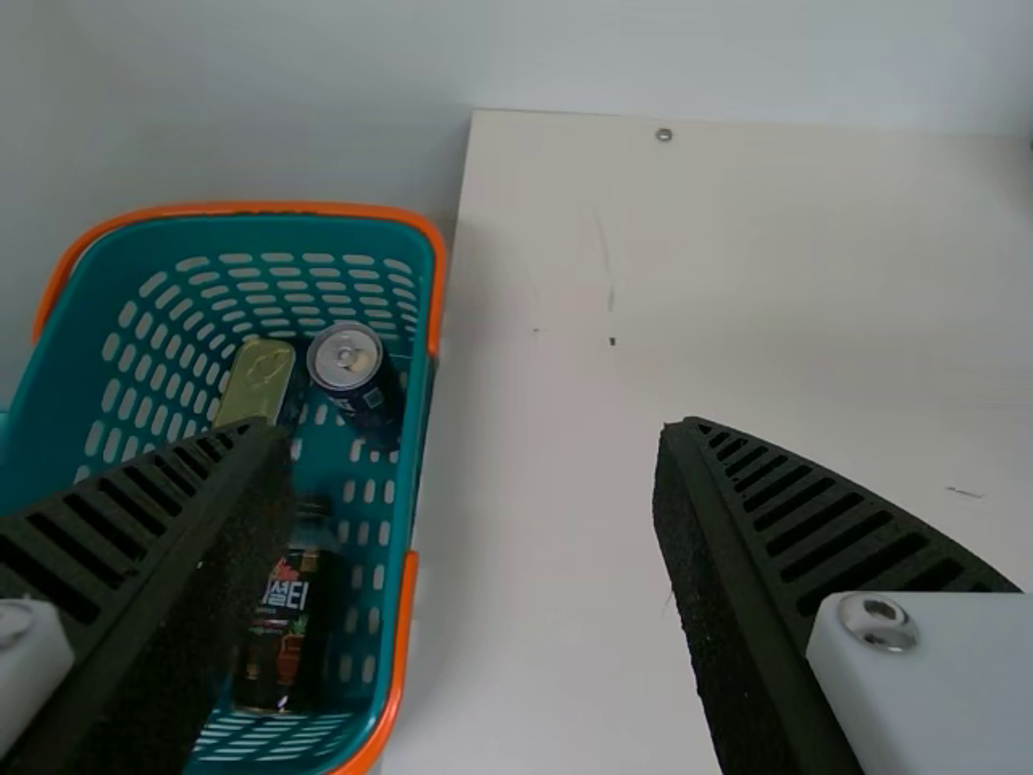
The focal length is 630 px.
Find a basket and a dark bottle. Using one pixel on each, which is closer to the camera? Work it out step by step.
Basket: at (170, 286), depth ≈ 51.8 cm
Dark bottle: at (278, 677), depth ≈ 45.2 cm
Comparison: 45.2 < 51.8
Closer: dark bottle
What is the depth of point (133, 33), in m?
0.52
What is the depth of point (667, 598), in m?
0.40
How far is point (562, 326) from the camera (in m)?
0.48
